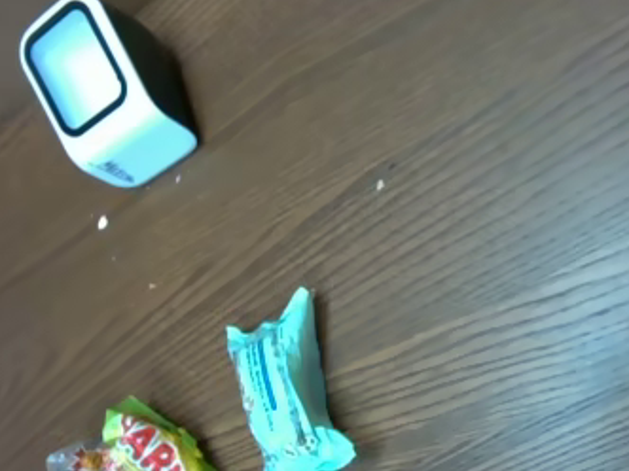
Question: Tell me the width of the white barcode scanner in the real world. Roughly is fine. Spell it out.
Answer: one hundred seven millimetres

Question: What's the distance from my viewpoint to the white barcode scanner? Roughly is fine. Spell it out.
Answer: four hundred fifty-three millimetres

